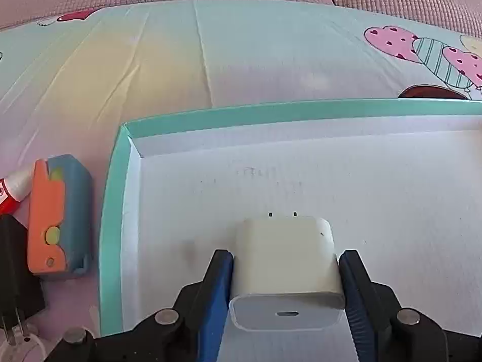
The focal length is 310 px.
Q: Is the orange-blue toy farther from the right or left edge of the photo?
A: Right.
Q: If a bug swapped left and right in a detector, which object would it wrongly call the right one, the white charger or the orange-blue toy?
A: The orange-blue toy.
